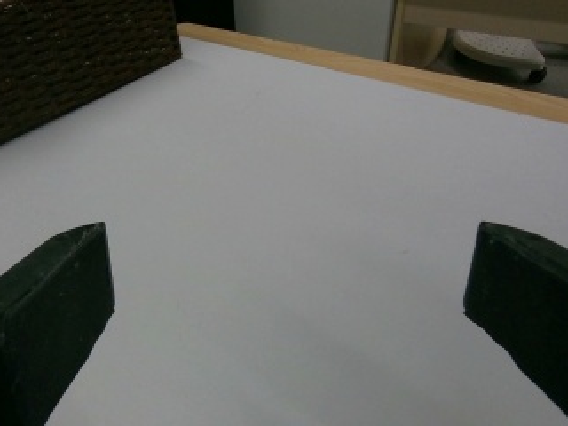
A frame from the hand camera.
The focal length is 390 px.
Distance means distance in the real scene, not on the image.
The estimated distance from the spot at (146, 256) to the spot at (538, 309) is 24.6 cm.
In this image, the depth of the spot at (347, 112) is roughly 40.6 cm.
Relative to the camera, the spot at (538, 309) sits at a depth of 7.6 cm.
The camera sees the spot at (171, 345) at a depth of 22.2 cm.
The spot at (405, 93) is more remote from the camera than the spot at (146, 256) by 15.6 cm.
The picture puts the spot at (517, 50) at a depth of 166.1 cm.
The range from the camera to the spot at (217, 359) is 21.5 cm.
